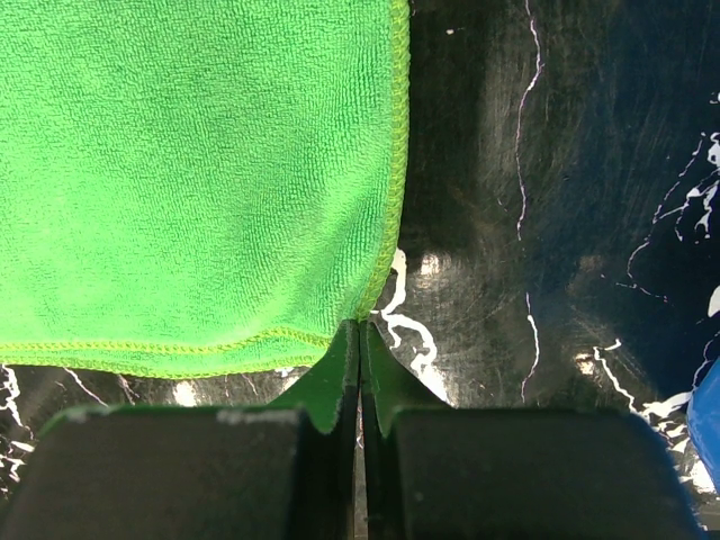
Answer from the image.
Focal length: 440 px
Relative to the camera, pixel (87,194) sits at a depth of 15.0 cm.
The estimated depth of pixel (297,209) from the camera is 14.9 cm.
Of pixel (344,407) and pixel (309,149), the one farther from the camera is pixel (309,149).
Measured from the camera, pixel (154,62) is 13.0 cm away.
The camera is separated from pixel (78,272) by 16.6 cm.
